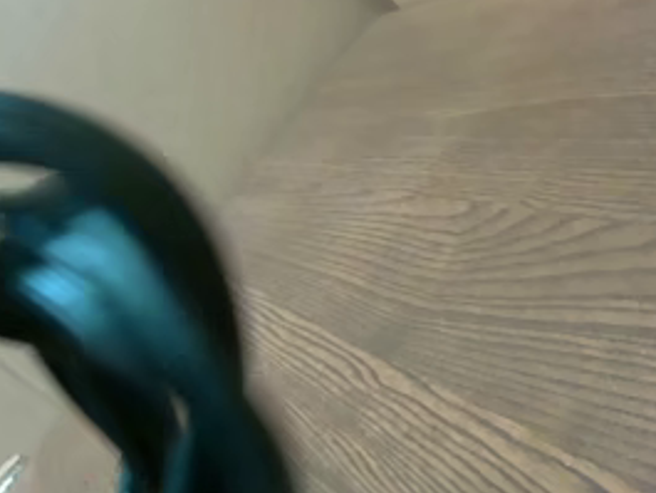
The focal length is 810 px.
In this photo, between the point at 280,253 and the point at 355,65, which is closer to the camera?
the point at 280,253

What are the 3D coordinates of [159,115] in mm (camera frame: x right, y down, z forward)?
(-193, -149, 924)

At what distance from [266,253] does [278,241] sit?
1.9 centimetres

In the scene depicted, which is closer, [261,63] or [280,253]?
[280,253]

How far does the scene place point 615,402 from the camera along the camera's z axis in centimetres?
34.3

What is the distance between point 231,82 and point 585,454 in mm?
715

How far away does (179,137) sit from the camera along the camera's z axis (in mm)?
938

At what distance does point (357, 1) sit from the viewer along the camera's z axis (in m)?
1.008

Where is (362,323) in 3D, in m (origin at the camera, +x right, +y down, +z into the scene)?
(0.023, 0.052, 0.542)

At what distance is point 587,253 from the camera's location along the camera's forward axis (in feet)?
1.384

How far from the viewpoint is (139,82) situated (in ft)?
2.988

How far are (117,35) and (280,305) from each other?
1.369 feet

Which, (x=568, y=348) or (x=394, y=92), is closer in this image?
(x=568, y=348)

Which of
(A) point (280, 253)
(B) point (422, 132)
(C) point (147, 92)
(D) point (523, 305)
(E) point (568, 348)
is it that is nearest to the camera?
(E) point (568, 348)

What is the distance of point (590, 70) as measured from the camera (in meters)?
0.543

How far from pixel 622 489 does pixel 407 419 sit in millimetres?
146

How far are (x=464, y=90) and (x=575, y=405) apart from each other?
370 mm

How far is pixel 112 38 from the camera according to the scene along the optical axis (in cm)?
89.3

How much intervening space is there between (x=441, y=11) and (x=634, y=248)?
0.506 m

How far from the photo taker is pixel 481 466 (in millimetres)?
376

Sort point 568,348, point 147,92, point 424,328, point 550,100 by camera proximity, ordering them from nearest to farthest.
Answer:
point 568,348, point 424,328, point 550,100, point 147,92

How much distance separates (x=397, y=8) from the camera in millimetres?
963

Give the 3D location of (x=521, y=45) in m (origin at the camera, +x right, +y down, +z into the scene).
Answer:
(0.152, -0.158, 0.645)
